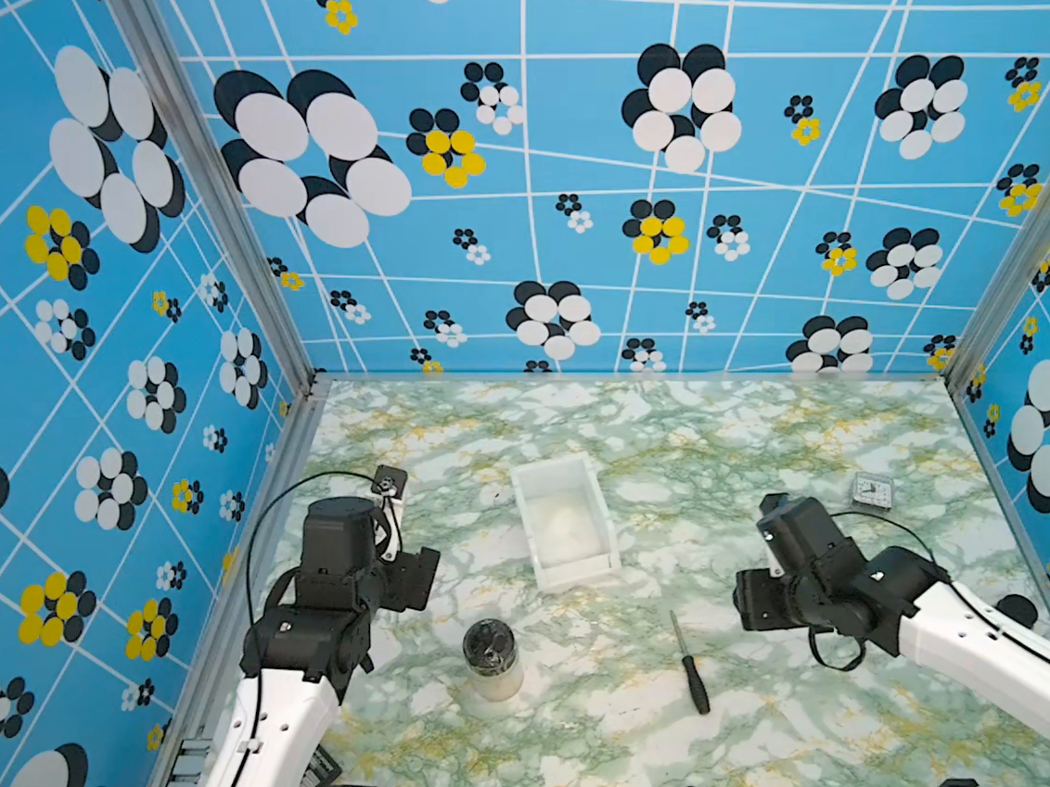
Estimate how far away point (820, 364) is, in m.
1.246
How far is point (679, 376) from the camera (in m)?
1.273
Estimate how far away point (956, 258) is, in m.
1.069
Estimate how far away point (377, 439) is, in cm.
114.5
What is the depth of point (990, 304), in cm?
111.1
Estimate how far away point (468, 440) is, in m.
1.142
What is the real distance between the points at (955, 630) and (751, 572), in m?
0.243
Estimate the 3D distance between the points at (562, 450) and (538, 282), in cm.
28.0
